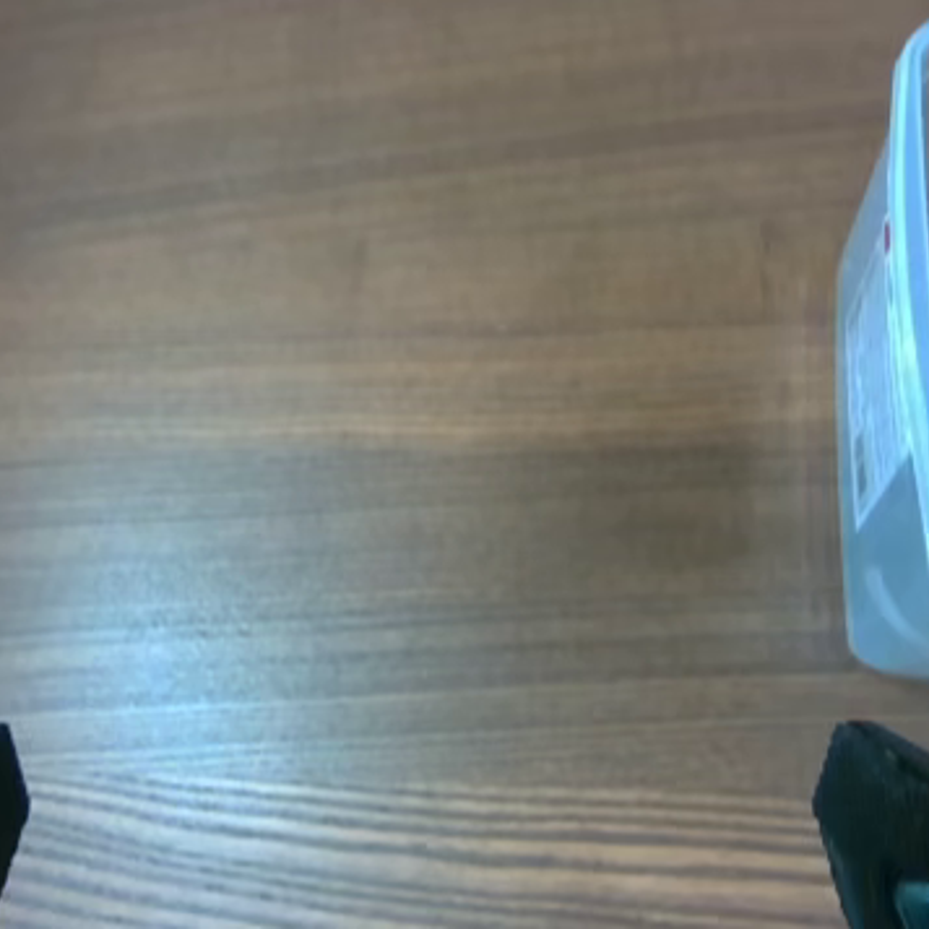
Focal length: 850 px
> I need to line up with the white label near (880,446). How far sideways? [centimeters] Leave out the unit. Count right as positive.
13.1
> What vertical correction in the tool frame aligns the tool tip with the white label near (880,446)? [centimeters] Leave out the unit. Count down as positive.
3.0
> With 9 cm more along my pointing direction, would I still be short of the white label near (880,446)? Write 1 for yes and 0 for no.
1
